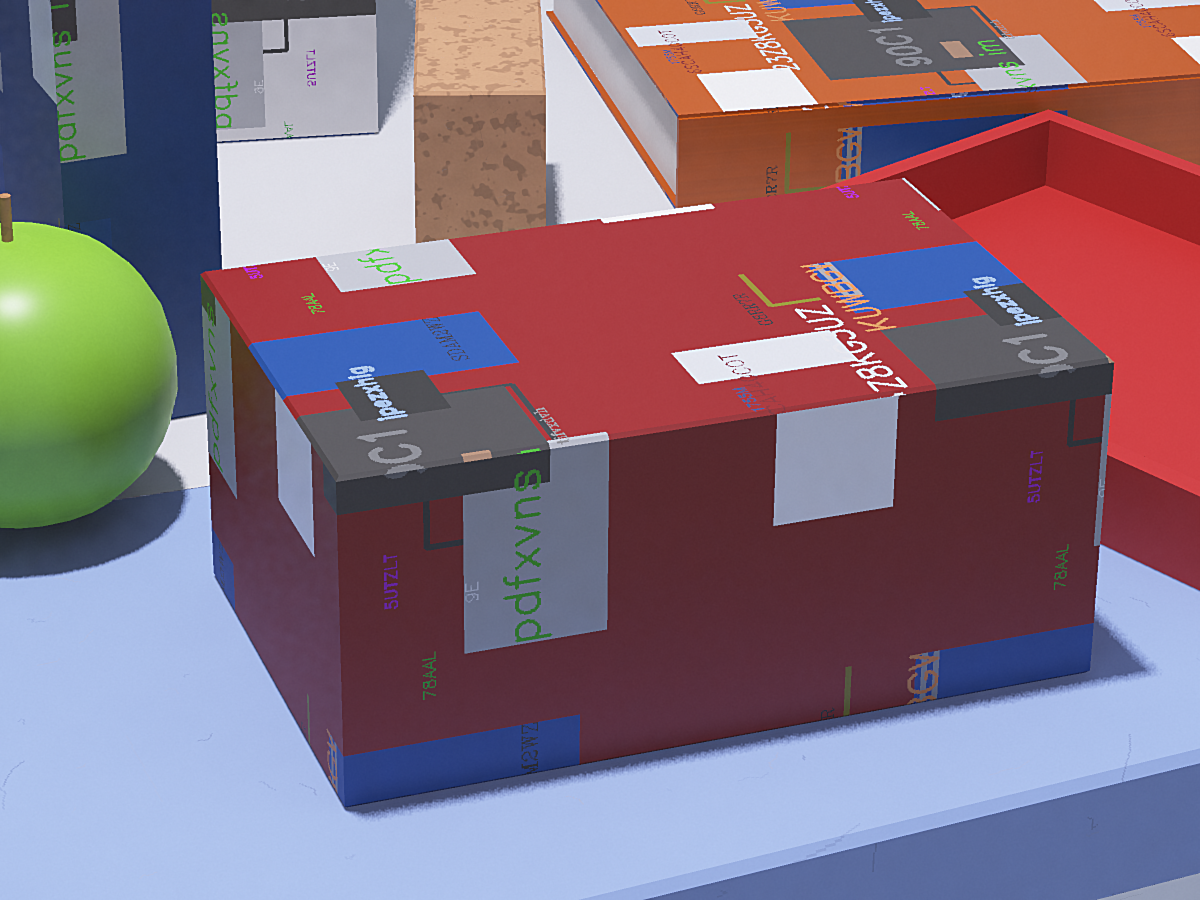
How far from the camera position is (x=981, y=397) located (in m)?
0.70

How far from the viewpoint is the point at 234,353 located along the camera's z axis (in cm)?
72.5

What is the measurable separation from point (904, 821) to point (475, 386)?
116 mm

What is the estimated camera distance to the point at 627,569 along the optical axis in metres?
0.69

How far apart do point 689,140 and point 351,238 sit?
3.59 inches

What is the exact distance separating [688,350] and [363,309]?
0.07 m

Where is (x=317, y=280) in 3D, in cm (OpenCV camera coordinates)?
(-5.7, -3.4, 74.0)

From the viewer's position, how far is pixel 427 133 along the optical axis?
88.2cm

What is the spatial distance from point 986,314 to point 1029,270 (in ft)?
0.63

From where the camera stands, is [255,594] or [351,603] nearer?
[351,603]

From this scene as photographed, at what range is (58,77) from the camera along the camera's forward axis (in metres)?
0.80

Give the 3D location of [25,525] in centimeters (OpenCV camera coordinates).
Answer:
(-12.3, 1.6, 78.0)

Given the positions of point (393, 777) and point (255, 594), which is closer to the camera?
point (393, 777)

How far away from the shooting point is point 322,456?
0.67m

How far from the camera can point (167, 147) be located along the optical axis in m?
0.81

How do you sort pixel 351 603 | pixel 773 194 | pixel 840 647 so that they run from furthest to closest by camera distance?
pixel 773 194 → pixel 840 647 → pixel 351 603

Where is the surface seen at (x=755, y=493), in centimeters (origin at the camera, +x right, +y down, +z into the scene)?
(3.0, 0.8, 69.4)

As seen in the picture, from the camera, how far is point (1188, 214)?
0.93 metres

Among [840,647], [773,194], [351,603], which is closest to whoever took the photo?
[351,603]

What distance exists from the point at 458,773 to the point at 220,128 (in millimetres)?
339

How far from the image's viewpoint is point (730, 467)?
0.69m

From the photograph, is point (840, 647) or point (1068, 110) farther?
point (1068, 110)

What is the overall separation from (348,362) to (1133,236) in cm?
29.8
